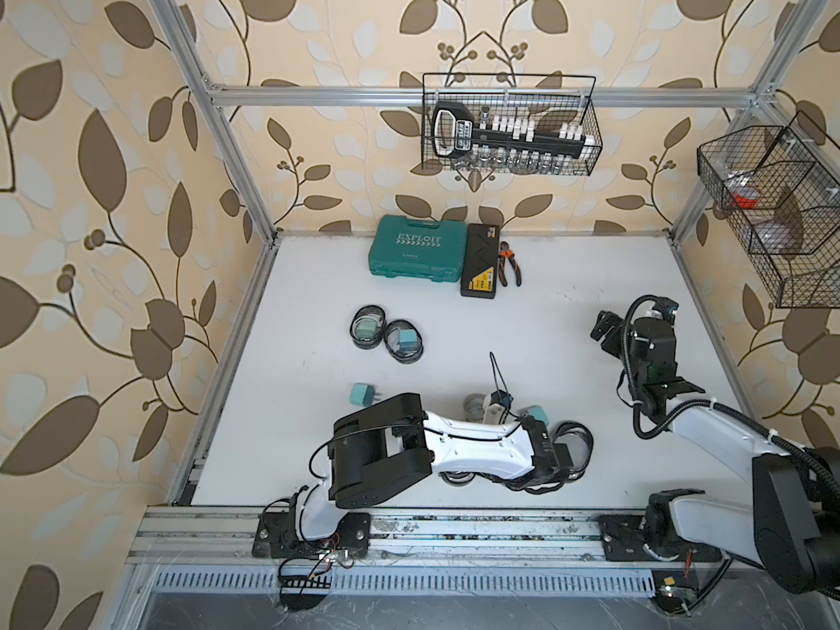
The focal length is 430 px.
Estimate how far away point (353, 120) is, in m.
1.001
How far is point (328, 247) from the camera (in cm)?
121.6
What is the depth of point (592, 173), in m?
0.900
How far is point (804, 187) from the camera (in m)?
0.784
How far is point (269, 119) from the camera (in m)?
0.999
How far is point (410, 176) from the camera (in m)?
1.113
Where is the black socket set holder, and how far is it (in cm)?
(455, 130), 85.6 cm
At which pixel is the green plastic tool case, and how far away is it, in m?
(401, 247), 1.142 m
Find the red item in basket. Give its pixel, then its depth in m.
(747, 198), 0.821 m
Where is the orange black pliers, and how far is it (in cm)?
(506, 256), 116.9 cm
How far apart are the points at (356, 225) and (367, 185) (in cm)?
14.7
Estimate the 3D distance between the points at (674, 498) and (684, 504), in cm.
3.0
